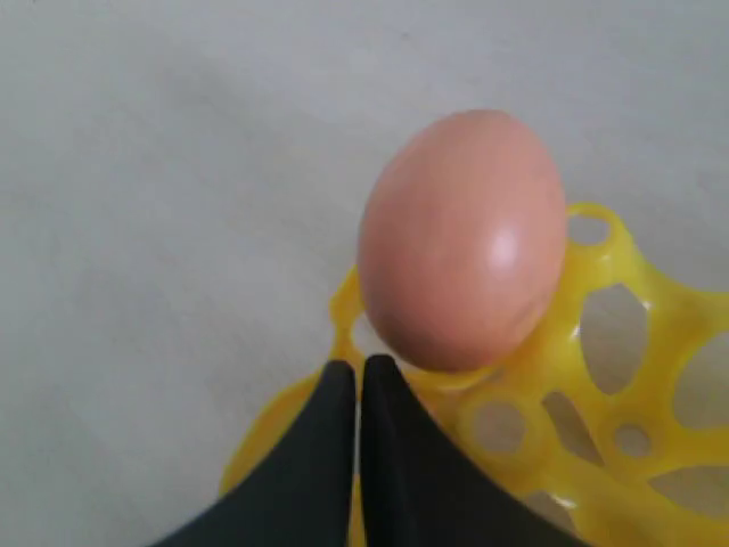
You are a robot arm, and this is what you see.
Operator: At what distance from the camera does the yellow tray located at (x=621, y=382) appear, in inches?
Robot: 5.9
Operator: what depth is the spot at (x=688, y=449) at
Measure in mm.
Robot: 139
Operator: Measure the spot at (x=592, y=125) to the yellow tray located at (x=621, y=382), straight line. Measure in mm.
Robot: 94
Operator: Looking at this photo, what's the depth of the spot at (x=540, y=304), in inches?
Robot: 4.6
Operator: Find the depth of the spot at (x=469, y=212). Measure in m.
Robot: 0.106
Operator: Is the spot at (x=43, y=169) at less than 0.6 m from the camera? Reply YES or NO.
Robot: YES
